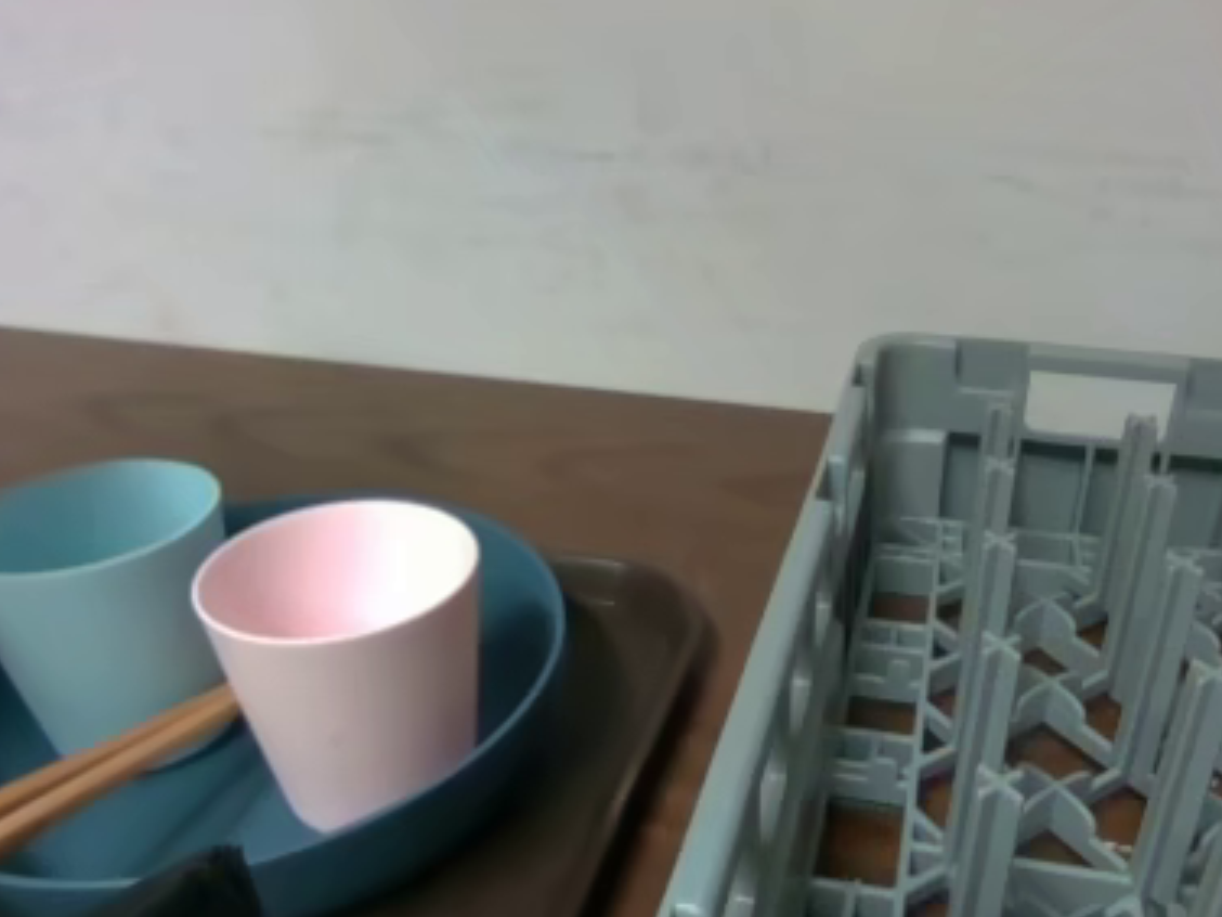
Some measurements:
1. Turn the picture a full 360 degrees. Is the pale-pink cup seen at (339, 590) now to the right or left of the light-blue cup seen at (24, 547)?
Right.
2. If each half of the frame held a separate inventory, which half's inventory, right or left, would contain the light-blue cup seen at (24, 547)?
Left.
3. Of left or right, which half of the picture lacks the pale-pink cup seen at (339, 590)?
Right.
